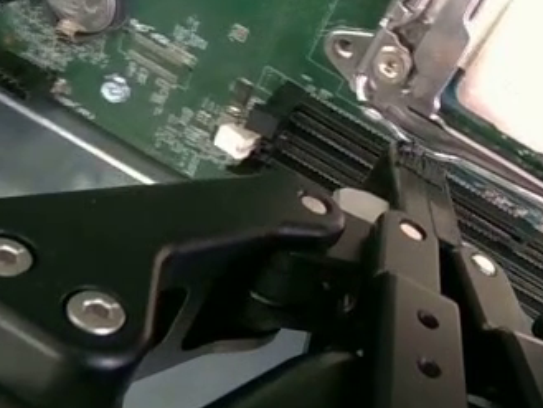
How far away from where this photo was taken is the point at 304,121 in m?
0.173

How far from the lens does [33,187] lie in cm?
18.4

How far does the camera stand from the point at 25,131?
0.646 feet

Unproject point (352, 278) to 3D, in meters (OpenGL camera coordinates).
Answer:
(0.014, -0.013, -0.114)

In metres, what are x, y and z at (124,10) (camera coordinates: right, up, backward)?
(-0.038, 0.050, -0.178)

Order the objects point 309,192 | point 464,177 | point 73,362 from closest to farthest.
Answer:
point 73,362
point 309,192
point 464,177

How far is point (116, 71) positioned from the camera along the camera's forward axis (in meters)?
0.192

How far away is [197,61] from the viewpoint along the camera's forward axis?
0.590 feet

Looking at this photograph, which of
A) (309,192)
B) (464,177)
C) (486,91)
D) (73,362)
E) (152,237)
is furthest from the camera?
(464,177)

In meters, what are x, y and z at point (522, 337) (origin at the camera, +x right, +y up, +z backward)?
(0.040, -0.021, -0.099)

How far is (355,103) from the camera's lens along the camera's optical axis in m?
0.168

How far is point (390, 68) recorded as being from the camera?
0.155 m

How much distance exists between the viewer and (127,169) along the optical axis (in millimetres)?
200

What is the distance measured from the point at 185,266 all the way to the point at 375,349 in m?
0.030

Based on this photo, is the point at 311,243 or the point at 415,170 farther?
the point at 415,170

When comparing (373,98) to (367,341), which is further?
(373,98)

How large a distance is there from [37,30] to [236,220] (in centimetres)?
11.9

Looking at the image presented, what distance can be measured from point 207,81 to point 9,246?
10.8 cm

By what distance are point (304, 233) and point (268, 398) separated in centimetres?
3.7

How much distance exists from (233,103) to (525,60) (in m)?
0.079

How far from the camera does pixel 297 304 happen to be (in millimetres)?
114
